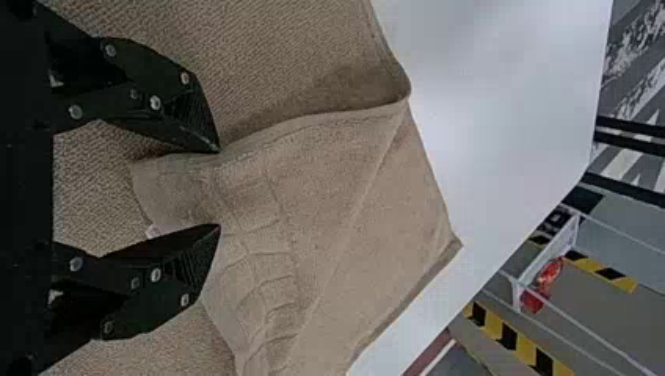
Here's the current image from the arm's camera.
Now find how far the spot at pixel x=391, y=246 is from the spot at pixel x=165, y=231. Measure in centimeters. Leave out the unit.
21.2

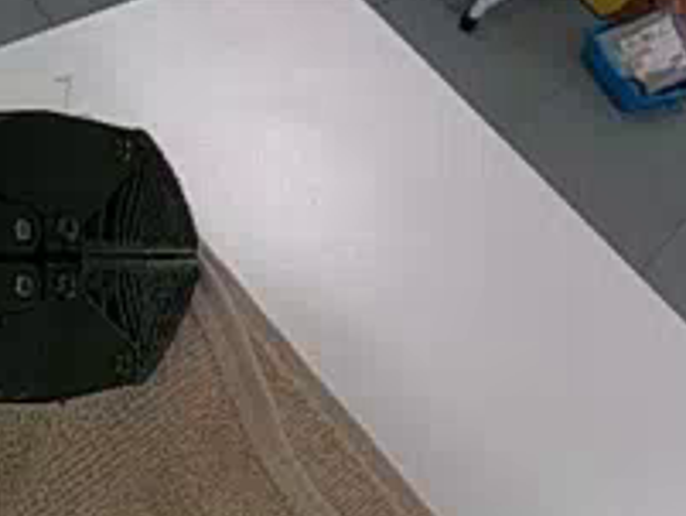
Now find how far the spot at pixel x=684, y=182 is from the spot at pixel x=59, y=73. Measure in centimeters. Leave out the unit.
162.9

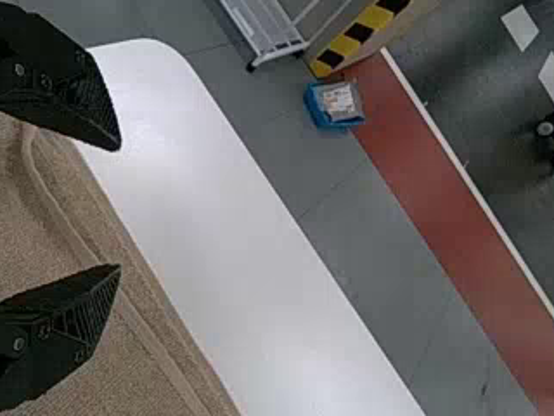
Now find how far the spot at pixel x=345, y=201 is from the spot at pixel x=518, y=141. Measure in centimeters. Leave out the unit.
282.6

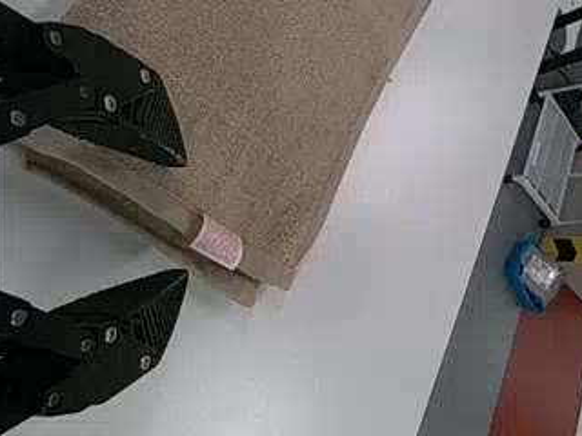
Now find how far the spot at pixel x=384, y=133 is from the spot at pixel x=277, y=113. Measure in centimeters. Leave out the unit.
9.6

